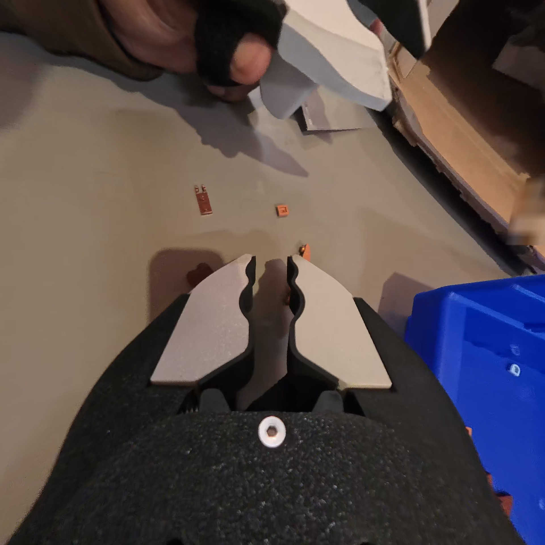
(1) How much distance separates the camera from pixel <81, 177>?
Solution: 6.1 inches
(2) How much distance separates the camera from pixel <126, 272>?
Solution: 5.8 inches
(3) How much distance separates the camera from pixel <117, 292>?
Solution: 5.7 inches
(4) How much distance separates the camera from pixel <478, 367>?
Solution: 7.1 inches
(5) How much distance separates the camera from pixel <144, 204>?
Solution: 6.3 inches
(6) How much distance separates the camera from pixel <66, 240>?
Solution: 5.7 inches
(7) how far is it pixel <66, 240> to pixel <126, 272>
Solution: 1.6 inches
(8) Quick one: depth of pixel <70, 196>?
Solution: 5.9 inches
